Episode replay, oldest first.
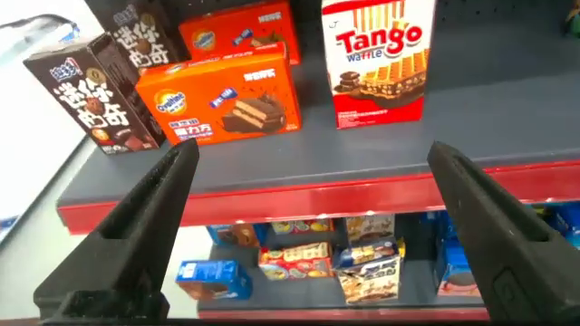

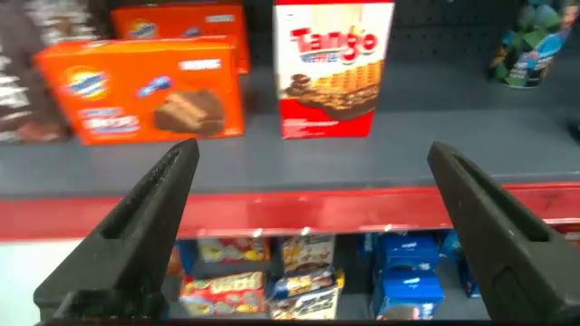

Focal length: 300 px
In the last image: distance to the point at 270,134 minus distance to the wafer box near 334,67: 56 mm
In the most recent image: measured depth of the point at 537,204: 281 mm
